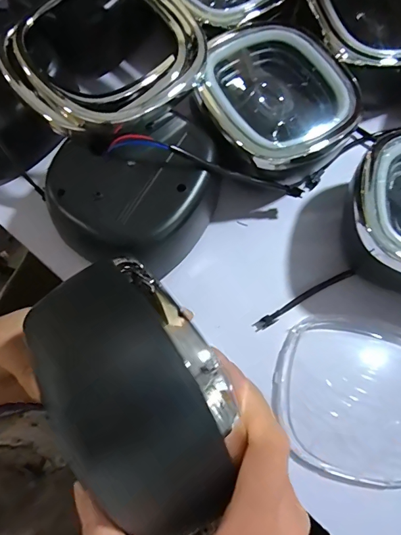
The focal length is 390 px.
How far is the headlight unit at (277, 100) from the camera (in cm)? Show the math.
Edges: (195, 98), (360, 98)
Physical size ≈ 16.1 cm
Size in pixels = 360 − 195 = 165 px
Depth = focal length × physical size / size in pixels = 390 × 16.1 / 165 = 38.1 cm
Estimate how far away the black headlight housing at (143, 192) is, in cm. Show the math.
Edges: (45, 192), (218, 192)
Physical size ≈ 15.5 cm
Size in pixels = 218 − 45 = 173 px
Depth = focal length × physical size / size in pixels = 390 × 15.5 / 173 = 34.9 cm
